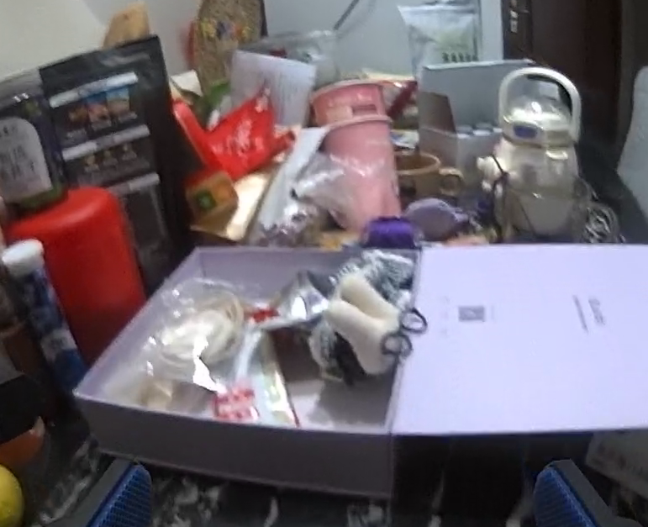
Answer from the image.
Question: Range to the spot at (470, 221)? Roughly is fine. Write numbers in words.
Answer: twenty-one inches

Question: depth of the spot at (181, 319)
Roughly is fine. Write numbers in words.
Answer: sixteen inches

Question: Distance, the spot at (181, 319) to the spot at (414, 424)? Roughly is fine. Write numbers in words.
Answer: nine inches

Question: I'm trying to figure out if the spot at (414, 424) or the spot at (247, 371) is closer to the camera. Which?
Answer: the spot at (414, 424)

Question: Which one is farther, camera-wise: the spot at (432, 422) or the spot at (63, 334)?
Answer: the spot at (63, 334)

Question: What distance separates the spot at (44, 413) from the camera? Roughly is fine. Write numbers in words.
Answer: fifteen inches

